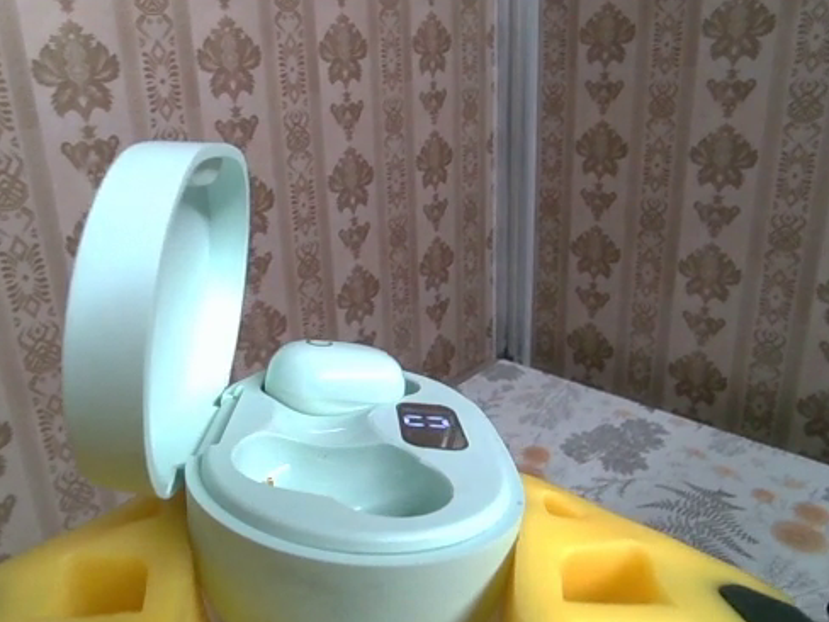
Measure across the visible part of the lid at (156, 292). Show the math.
Real size ≈ 3.6 cm
Endpoints: (130, 491), (176, 144)
Apparent size = √((176 − 130)² + (491 − 144)²) = 350 px
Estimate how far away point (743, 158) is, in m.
0.709
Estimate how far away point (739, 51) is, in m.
0.685
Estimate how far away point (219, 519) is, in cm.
6.5
